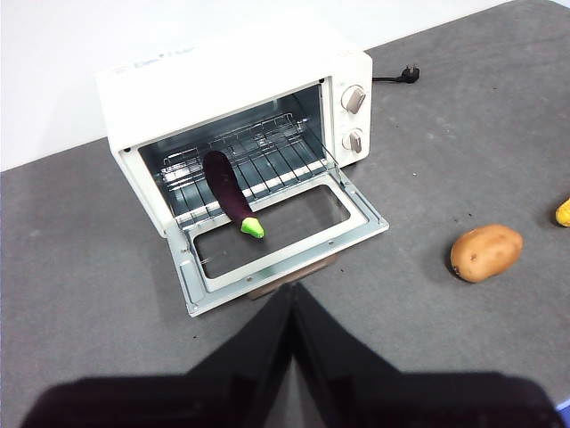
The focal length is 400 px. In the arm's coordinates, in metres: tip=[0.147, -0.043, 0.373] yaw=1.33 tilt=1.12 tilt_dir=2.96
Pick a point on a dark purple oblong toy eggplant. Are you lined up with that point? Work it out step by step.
Dark purple oblong toy eggplant: pixel (227, 189)
Where the gripper would land if lowered vertically: below the image
Gap right in the image ≈ -0.117 m
Gap up in the image ≈ 0.331 m
Image right, in the arm's axes = (cos(yaw), sin(yaw)) = (cos(1.33), sin(1.33)) = (0.238, 0.971)
Image up, in the arm's axes = (-sin(yaw), cos(yaw)) = (-0.971, 0.238)
Move = gap right × image right + gap up × image up = -0.117 × (0.238, 0.971) + 0.331 × (-0.971, 0.238) = (-0.349, -0.035) m
New position = tip + move = (0.147, -0.043) + (-0.349, -0.035) = (-0.202, -0.078) m
Length of the move = √((-0.349)² + (-0.035)²) = 0.351 m
Lined up (within 0.02 m)? 0.351 ≥ 0.02, so no
